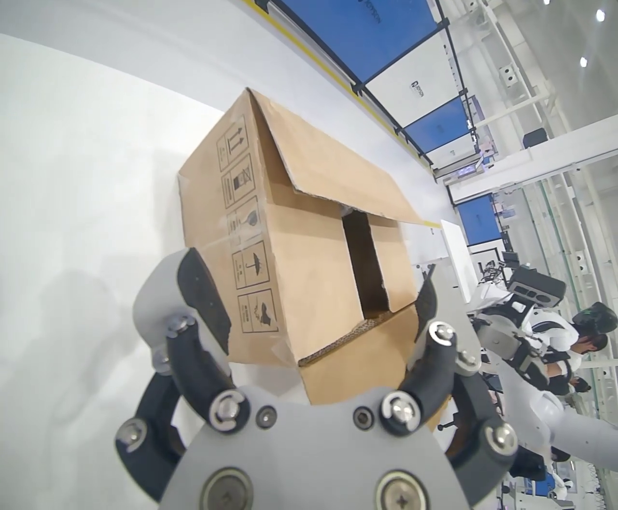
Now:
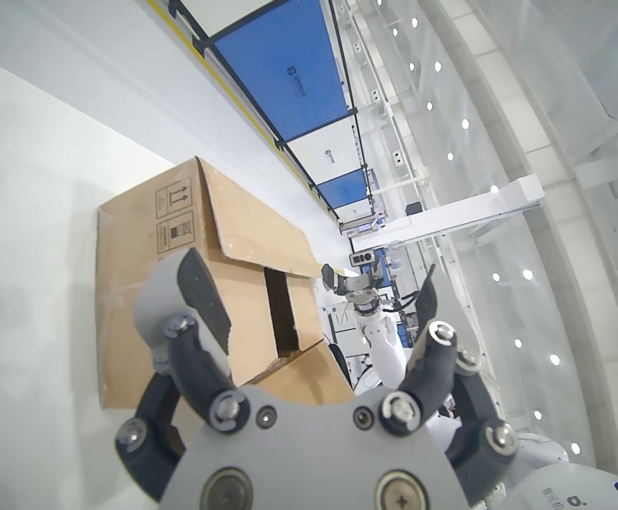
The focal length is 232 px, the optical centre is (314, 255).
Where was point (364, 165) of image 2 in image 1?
[463, 91]
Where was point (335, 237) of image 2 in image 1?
[429, 186]
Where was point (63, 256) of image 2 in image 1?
[154, 222]
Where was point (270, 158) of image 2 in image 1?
[347, 105]
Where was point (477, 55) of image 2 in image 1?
out of view
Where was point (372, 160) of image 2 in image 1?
[473, 84]
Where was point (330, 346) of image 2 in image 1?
hidden
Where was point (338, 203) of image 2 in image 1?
[431, 145]
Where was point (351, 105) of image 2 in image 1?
[440, 17]
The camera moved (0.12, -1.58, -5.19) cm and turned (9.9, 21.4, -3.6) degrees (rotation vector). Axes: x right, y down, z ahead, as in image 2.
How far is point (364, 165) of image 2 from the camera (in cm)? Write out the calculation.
In image 1: (463, 91)
Lens distortion: too large to triangulate
Estimated depth: about 379.0 cm
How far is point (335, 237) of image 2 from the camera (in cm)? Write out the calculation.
In image 1: (429, 186)
Lens distortion: small
With the camera's turn undone = (429, 186) rotated by (-9.9, -21.4, 3.6) degrees = (334, 237)
Parallax in x = 334 - 335 = -1 px, too small to triangulate
Estimated depth: about 532.0 cm
